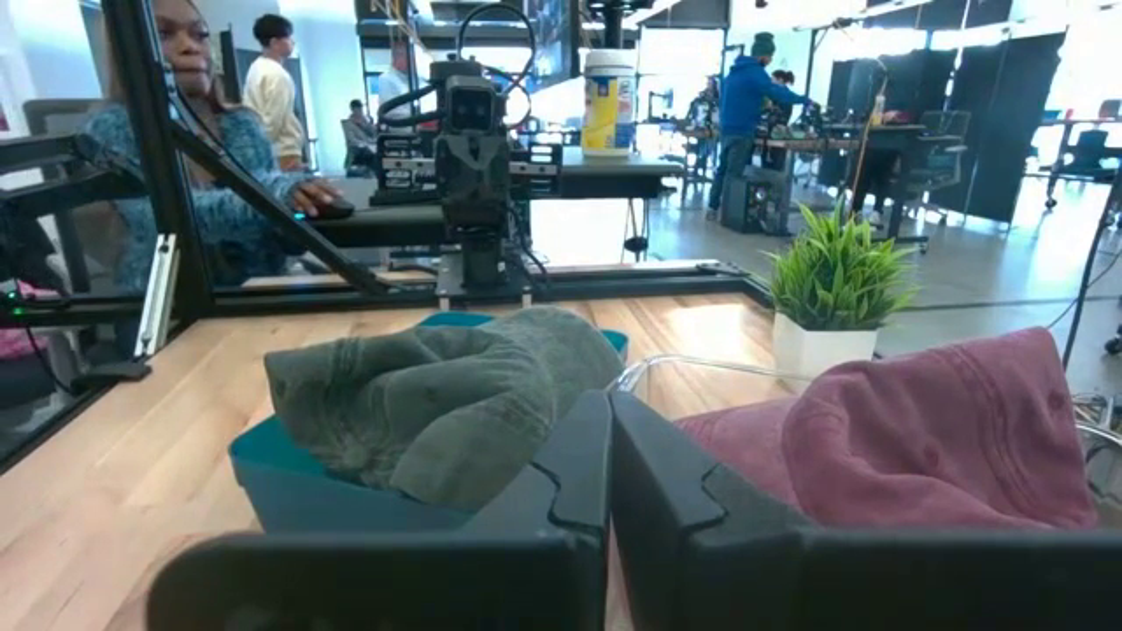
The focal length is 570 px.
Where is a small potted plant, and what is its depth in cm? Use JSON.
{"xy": [838, 283], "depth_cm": 47.2}
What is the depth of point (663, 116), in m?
4.765
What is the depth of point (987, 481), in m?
0.242
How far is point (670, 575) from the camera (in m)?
0.068
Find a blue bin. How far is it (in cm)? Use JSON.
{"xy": [305, 502], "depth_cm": 29.0}
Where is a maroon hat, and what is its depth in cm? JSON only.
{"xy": [924, 439], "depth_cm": 23.9}
